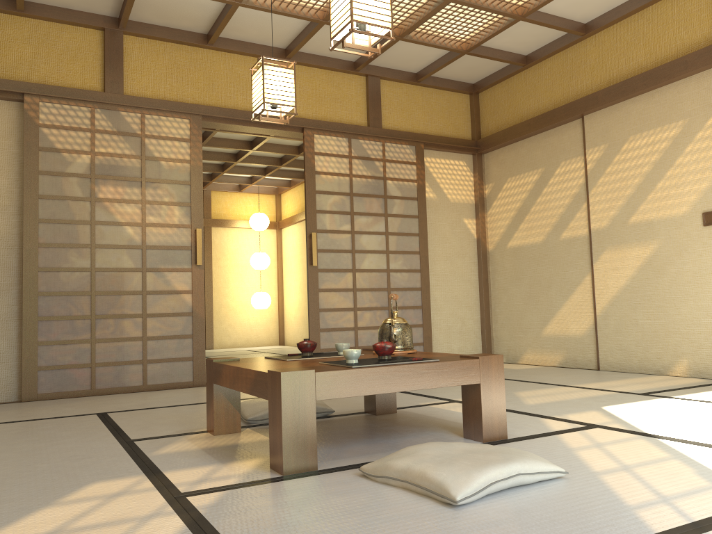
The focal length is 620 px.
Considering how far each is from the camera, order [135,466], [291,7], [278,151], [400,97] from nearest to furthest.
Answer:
[135,466]
[291,7]
[400,97]
[278,151]

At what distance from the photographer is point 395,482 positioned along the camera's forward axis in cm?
192

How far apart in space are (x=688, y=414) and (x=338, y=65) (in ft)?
14.2

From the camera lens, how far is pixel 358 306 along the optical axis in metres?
5.76

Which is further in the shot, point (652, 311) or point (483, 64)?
point (483, 64)

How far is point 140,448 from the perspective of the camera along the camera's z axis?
2.63 metres

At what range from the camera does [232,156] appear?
9.32 metres

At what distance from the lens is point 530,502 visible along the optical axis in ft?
5.65

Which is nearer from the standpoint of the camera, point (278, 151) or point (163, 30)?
point (163, 30)

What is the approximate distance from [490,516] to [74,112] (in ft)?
14.5

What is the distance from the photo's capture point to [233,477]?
210cm

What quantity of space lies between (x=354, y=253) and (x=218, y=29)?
88.6 inches

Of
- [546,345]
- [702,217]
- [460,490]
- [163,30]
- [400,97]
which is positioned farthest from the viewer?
[400,97]

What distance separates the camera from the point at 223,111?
17.5 feet

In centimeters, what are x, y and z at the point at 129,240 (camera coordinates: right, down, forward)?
(-178, -20, 485)

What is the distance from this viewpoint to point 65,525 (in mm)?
1662

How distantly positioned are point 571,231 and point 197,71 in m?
3.61

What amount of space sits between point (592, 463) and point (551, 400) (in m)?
1.50

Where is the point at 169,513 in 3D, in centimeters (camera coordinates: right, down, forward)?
(-52, 69, 173)

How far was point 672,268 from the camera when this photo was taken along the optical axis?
4701mm

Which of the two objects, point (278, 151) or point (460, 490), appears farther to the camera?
point (278, 151)

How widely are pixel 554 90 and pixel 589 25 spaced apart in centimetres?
64

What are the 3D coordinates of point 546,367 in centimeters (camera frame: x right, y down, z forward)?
(173, 91, 559)
